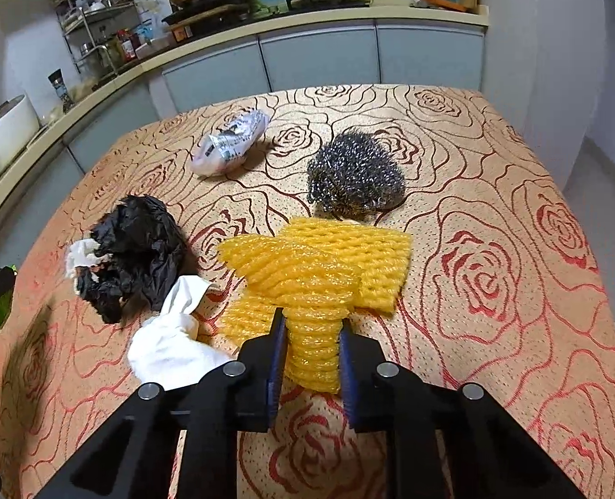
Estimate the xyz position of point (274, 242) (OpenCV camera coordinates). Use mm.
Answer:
(-15, -3, 125)

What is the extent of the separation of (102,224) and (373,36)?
893 mm

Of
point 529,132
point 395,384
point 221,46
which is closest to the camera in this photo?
point 395,384

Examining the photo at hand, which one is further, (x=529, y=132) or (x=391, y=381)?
(x=529, y=132)

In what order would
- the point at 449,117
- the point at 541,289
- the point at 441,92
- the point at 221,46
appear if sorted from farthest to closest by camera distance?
the point at 221,46 → the point at 441,92 → the point at 449,117 → the point at 541,289

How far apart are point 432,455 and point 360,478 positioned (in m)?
0.071

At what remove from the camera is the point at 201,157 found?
22.7 centimetres

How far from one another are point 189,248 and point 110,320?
81 millimetres

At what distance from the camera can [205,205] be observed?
0.227 meters

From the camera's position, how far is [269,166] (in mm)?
247

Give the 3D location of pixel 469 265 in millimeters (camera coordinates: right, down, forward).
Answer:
(97, 9, 148)

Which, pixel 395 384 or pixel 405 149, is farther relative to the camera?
pixel 405 149

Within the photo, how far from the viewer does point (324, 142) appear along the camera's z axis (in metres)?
0.257

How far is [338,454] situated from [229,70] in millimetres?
987

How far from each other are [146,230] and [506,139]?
0.330 m

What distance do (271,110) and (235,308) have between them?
290 millimetres

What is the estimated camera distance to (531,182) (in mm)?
180

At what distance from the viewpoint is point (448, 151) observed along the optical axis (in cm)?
22.0

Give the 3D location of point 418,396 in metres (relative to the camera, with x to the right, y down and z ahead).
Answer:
(0.030, 0.040, 0.065)

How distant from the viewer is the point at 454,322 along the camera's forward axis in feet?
0.422

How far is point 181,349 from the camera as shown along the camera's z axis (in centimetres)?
11.4

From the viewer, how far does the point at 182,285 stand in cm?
14.9
